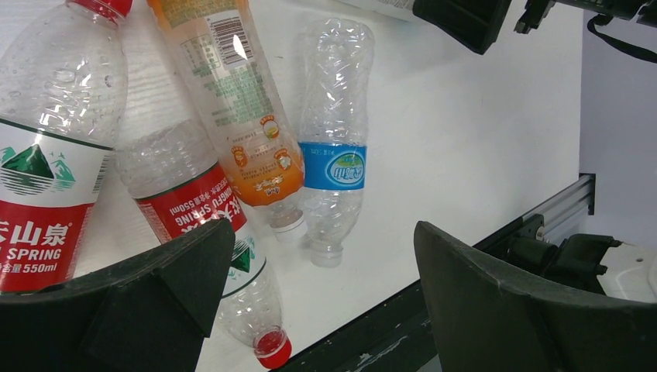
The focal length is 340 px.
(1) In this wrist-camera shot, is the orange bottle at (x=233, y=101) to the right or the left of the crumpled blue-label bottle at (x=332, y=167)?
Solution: Left.
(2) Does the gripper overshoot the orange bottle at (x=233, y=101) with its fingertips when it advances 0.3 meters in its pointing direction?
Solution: Yep.
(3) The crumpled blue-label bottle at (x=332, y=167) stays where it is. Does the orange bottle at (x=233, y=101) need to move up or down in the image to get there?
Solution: Down.
